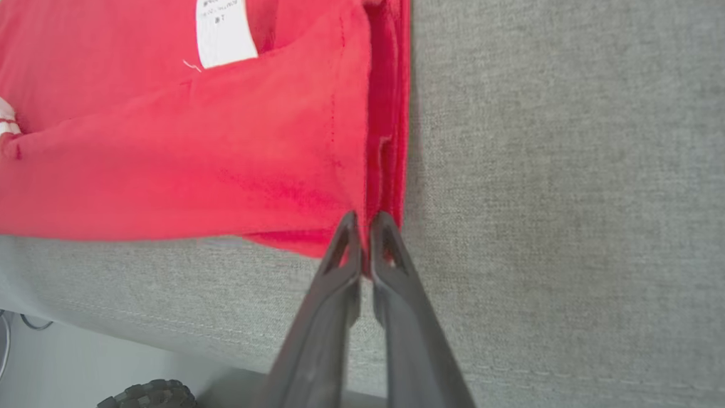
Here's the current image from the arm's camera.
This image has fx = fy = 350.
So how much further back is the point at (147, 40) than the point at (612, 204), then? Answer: 3.6 inches.
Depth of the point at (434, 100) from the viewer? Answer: 5.0 inches.
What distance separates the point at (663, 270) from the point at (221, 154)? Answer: 6.4 inches.
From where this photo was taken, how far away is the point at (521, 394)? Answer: 4.8 inches.
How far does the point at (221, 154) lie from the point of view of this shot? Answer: 5.9 inches.
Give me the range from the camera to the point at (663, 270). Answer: 3.9 inches.
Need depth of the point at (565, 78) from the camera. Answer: 4.3 inches.
